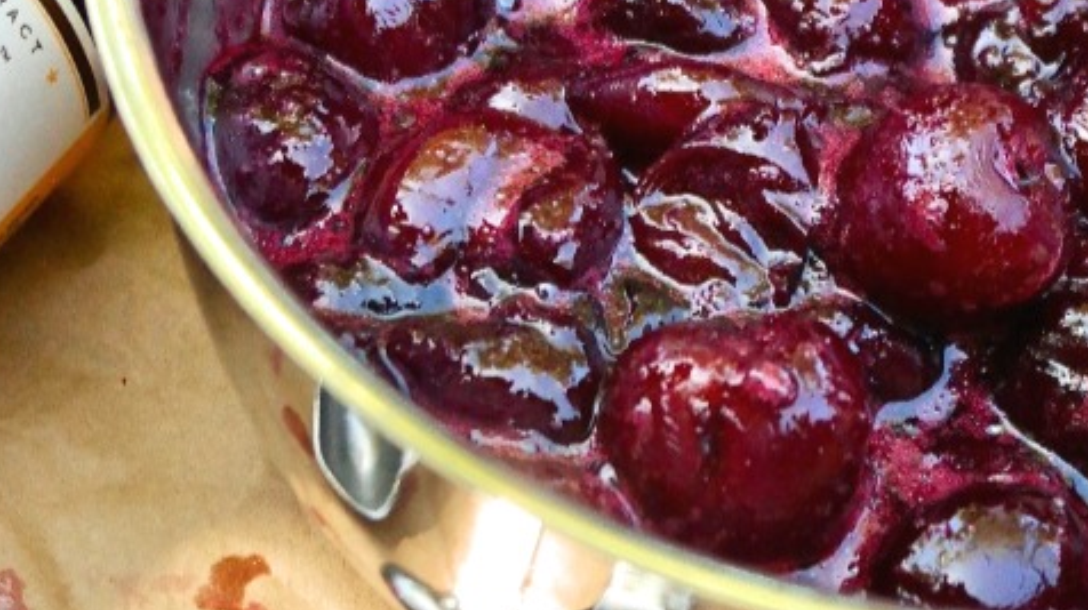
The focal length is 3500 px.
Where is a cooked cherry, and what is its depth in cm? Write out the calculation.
Position in the image: (739, 432)
Opposite edges: (606, 382), (858, 480)
Size in pixels = sqrt((858 - 606)^2 + (480 - 382)^2) = 270 px
Real size: about 2.3 cm
Distance = focal length * real size / size in pixels = 3500 * 2.3 / 270 = 29.8 cm
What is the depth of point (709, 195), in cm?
33.3
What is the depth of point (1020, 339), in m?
0.327
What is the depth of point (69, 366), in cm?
35.3
